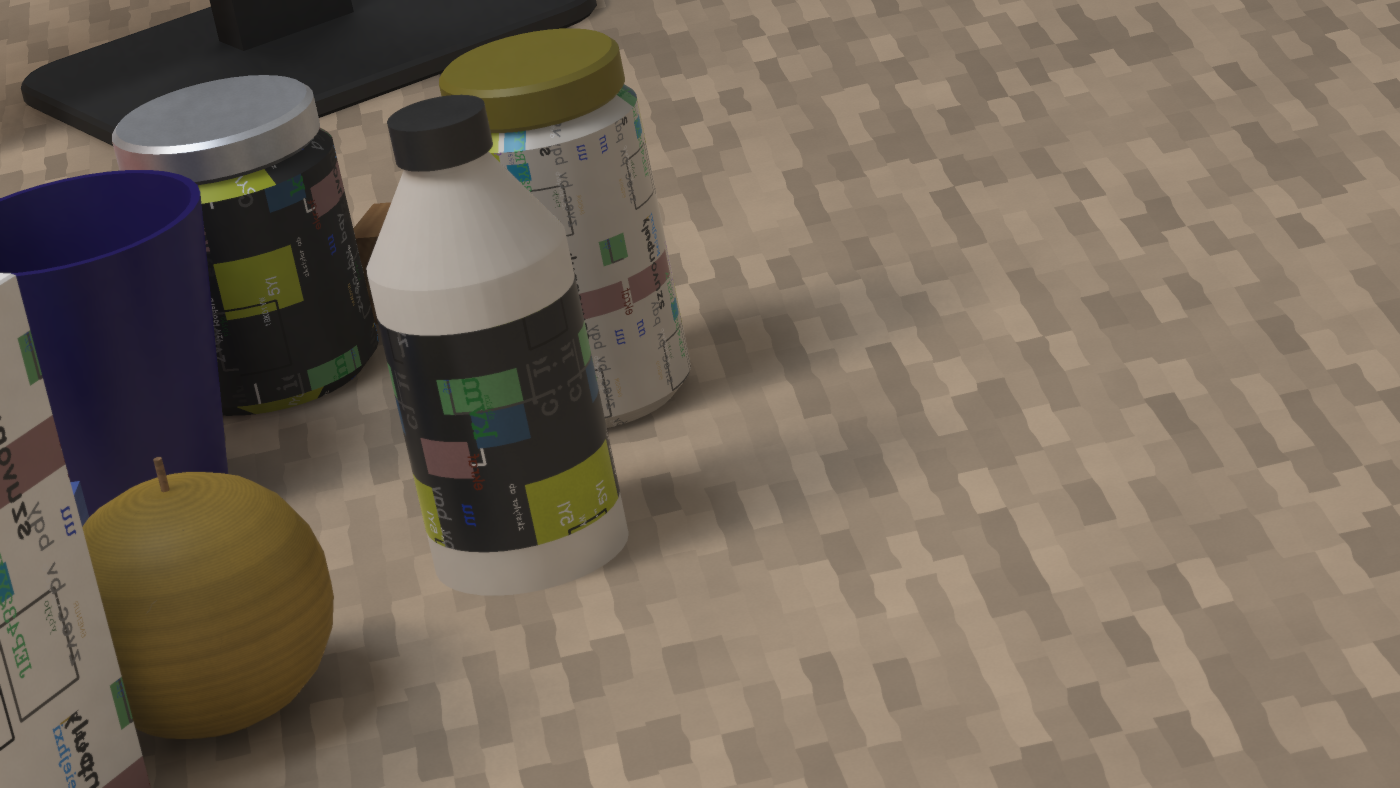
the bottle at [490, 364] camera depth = 1.29 m
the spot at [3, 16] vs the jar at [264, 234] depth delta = 0.55 m
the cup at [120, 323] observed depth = 1.38 m
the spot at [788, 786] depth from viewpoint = 1.18 m
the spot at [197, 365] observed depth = 1.41 m
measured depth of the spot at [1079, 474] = 1.33 m
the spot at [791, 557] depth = 1.31 m
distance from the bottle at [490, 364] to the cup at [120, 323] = 0.15 m
